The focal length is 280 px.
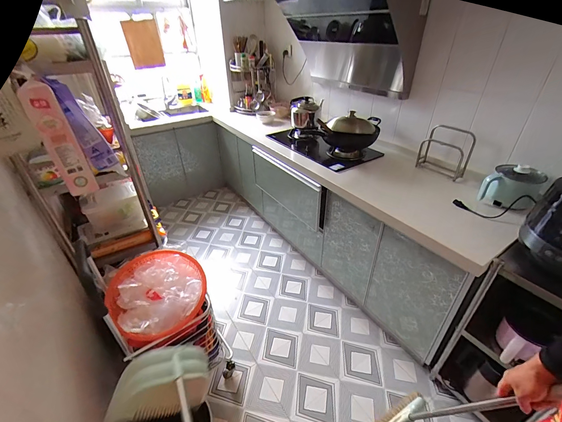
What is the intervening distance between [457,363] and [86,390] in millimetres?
1508

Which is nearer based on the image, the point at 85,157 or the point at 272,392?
the point at 85,157

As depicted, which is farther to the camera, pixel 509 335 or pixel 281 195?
pixel 281 195

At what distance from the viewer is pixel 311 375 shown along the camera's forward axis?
1.41 metres

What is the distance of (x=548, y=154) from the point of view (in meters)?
1.22

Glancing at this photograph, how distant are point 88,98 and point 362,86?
1524 mm

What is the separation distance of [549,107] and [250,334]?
71.05 inches

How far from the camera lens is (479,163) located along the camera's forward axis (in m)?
1.38

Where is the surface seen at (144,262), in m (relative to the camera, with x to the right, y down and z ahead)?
(-0.537, 0.201, 1.084)

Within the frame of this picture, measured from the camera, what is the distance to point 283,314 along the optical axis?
170.8cm

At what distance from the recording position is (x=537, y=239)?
905mm

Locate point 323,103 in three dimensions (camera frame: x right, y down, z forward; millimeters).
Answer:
(285, -721, 1846)

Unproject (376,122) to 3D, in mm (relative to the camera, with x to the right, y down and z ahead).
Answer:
(624, -579, 1797)

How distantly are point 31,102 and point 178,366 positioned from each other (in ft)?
2.89

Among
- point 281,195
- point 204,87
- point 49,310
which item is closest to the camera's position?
point 49,310

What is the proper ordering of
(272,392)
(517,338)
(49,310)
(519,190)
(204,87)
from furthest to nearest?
(204,87), (272,392), (519,190), (49,310), (517,338)

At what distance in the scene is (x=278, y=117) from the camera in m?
2.27

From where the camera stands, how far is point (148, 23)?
7.017 feet

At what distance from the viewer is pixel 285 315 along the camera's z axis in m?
1.71

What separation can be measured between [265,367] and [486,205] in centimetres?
133.5

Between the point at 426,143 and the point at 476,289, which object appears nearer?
the point at 476,289

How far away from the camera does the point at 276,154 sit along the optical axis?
1.78 m

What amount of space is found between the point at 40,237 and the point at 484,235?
1.80 m
